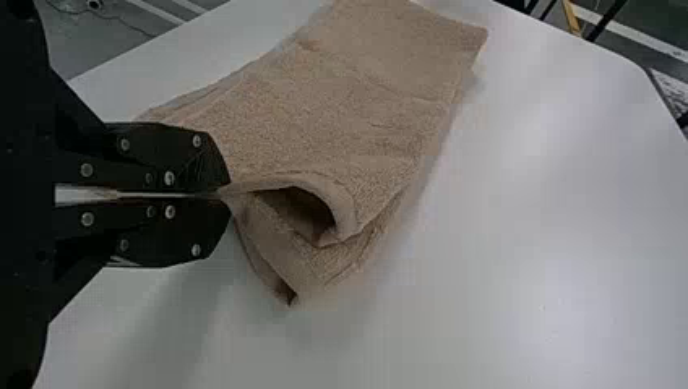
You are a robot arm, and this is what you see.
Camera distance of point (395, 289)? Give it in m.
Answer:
0.211 meters.
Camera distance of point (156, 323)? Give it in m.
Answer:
0.165 meters.
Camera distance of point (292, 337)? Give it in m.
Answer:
0.178 meters.
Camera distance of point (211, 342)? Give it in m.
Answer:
0.167 meters.
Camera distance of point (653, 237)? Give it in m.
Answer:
0.312 meters.
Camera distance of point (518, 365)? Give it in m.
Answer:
0.200 meters.
